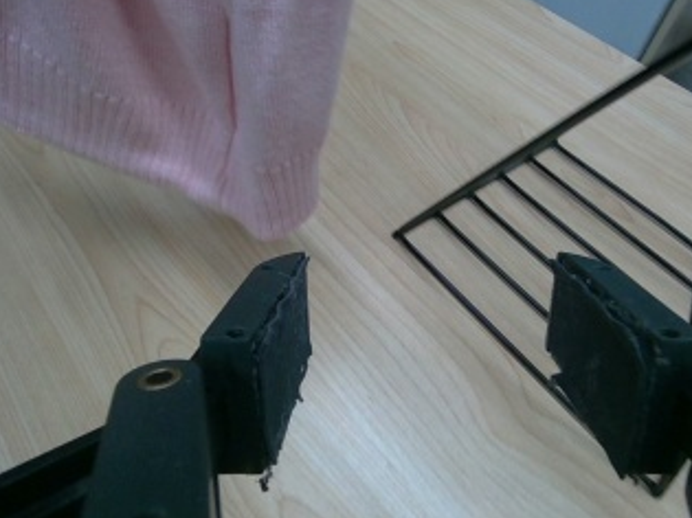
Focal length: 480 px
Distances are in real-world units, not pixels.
Quick check: how far is the spot at pixel [438, 352] from the spot at pixel [38, 115]?
226 millimetres

Order the spot at pixel [493, 51] and the spot at pixel [38, 115] by distance to the camera: which is closest?
the spot at pixel [38, 115]

Say the depth of the spot at pixel [20, 80].
226 millimetres

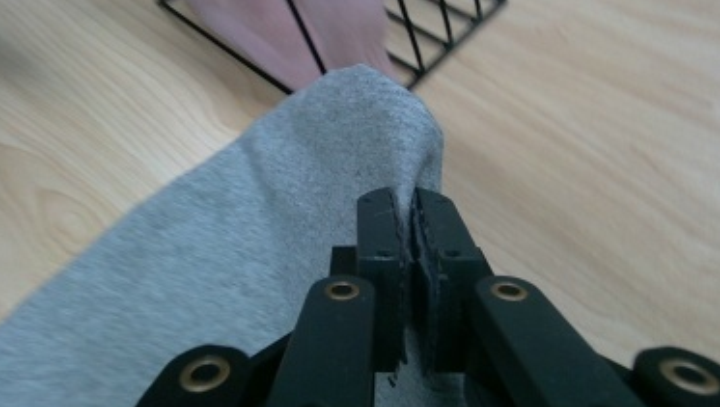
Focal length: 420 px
Quick check: how far is the spot at pixel [580, 149] from the spot at pixel [99, 118]?
280 millimetres

Say the depth of the spot at pixel [589, 315].
187 millimetres

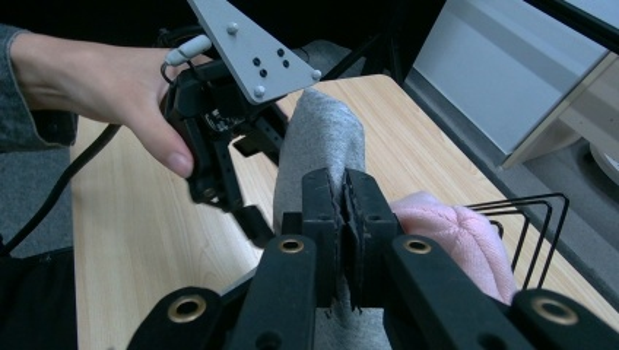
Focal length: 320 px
Quick check: how far is the spot at pixel [586, 216] from the spot at pixel [396, 43]?
1130 millimetres

Say the depth of the spot at pixel [320, 168].
117 millimetres

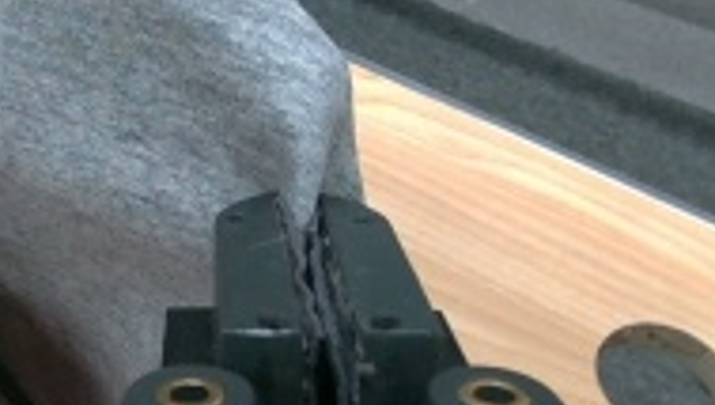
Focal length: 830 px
Quick check: how far is the spot at pixel [172, 17] from the spot at pixel [274, 104]?
19 millimetres

Say the depth of the spot at pixel [493, 141].
404 millimetres

